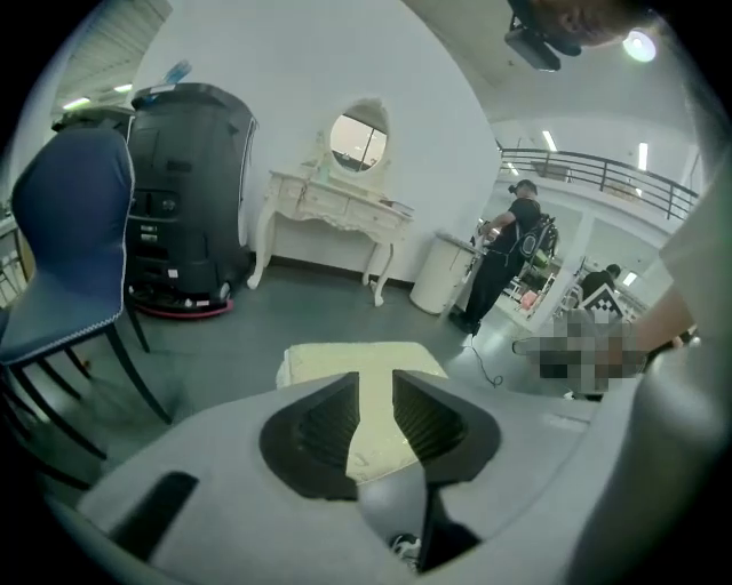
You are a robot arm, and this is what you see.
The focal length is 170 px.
[request] Quick one: the spot at pixel (214, 307) or the spot at pixel (344, 311), which is farther out from the camera? Answer in JSON.
[reply] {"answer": "spot at pixel (344, 311)"}
[request] What's the range from the camera to the spot at pixel (361, 255)? (in meters) No need to be exact. Answer in JSON.
[reply] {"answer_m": 1.7}
[request] How far is it from the spot at pixel (361, 255) over to the spot at pixel (214, 307)? (in meters) No need to be exact. Answer in JSON.
[reply] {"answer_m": 1.3}
[request] Ranking the spot at pixel (269, 333) and the spot at pixel (487, 186) by distance from the camera, which comes out farther? Answer in JSON.
[reply] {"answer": "spot at pixel (487, 186)"}
[request] Tell me the distance from the camera to the spot at pixel (363, 254). (in meters) No need to be exact. Answer in JSON.
[reply] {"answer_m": 1.7}
